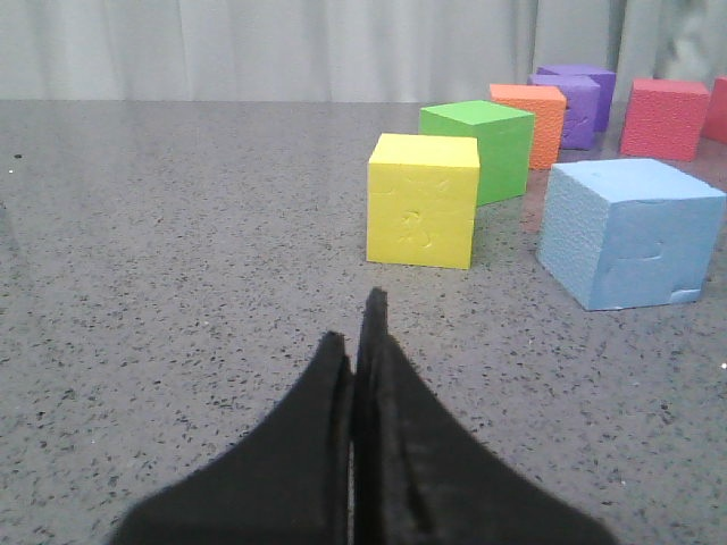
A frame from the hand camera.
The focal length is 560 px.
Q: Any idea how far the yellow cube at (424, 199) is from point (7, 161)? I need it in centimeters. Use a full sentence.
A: Going straight from the yellow cube at (424, 199) to point (7, 161) covers 40.3 centimeters.
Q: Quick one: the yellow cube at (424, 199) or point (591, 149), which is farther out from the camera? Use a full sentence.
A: Given point (591, 149) and the yellow cube at (424, 199), the farther one from the lens is point (591, 149).
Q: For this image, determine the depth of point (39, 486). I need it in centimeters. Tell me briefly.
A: From the lens, point (39, 486) is about 18.6 centimeters away.
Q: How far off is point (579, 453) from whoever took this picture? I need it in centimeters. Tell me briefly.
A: From the lens, point (579, 453) is about 20.0 centimeters away.
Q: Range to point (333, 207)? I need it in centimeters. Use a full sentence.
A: The estimated depth of point (333, 207) from the camera is 40.8 centimeters.
